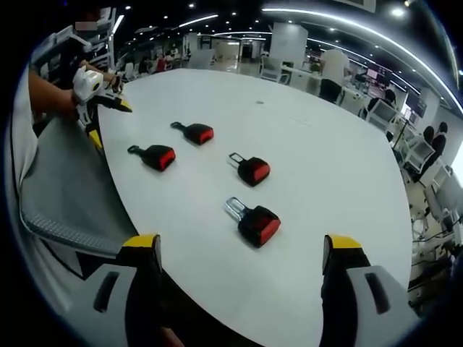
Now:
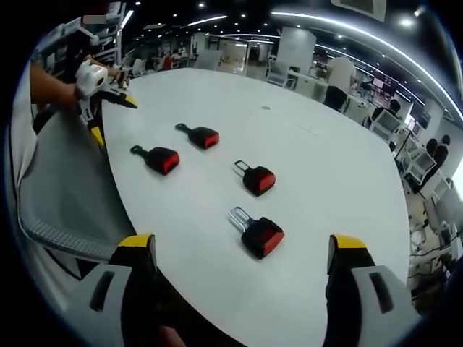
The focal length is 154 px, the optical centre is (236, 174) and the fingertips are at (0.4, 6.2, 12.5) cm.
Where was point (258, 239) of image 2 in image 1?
[254, 227]
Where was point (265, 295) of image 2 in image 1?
[264, 285]
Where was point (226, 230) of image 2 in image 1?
[223, 221]
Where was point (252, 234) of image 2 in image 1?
[248, 223]
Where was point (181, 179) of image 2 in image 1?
[177, 174]
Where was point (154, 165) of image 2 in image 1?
[151, 162]
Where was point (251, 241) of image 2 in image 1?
[247, 229]
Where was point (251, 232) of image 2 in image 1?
[247, 221]
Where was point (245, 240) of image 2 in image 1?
[242, 229]
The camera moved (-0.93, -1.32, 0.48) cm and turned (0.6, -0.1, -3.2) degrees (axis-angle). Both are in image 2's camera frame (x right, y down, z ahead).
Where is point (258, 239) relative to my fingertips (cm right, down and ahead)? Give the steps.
Same point in image 1: (254, 227)
Lens distortion: small
With the camera's turn undone = (254, 227) rotated by (-0.6, 0.1, 3.2) degrees = (251, 230)
Parallax in y = 230 - 239 = -9 px, too small to triangulate
Depth by eye: about 20.5 cm
Right of the camera: about 3.1 cm
Down from the camera: about 9.4 cm
From the fingertips = (right, down, depth) - fingertips = (3.1, 9.4, 20.5) - (0.4, 6.2, 12.5) = (2.7, 3.2, 8.0) cm
Between the fingers? no
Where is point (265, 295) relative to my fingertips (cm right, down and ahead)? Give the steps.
Same point in image 1: (264, 285)
Lens distortion: too large to triangulate
Depth by eye: about 16.0 cm
Right of the camera: about 3.9 cm
Down from the camera: about 16.6 cm
From the fingertips = (right, down, depth) - fingertips = (3.9, 16.6, 16.0) - (0.4, 6.2, 12.5) = (3.5, 10.4, 3.5) cm
Between the fingers? no
